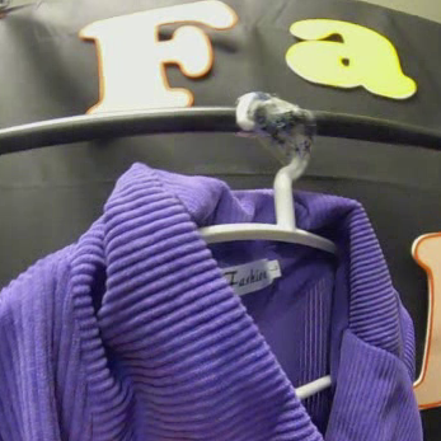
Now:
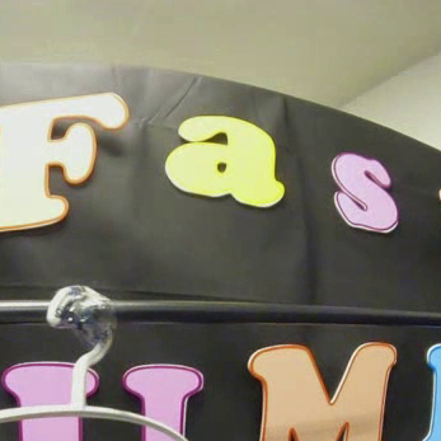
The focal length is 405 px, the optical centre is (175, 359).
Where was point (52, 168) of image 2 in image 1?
[167, 65]
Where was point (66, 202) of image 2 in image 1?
[189, 94]
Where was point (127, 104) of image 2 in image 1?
[232, 9]
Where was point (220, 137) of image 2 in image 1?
[335, 37]
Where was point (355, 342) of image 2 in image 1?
out of view
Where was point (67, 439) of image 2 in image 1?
hidden
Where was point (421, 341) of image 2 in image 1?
out of view
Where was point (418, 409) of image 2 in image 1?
out of view
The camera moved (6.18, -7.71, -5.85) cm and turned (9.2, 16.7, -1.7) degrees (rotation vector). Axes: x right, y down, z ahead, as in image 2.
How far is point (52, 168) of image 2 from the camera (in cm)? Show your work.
Match in image 1: (167, 65)
Lens distortion: too large to triangulate
Depth ~ 59.8 cm
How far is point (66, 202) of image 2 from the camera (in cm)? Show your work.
Match in image 1: (189, 94)
Lens distortion: too large to triangulate
Depth ~ 60.0 cm
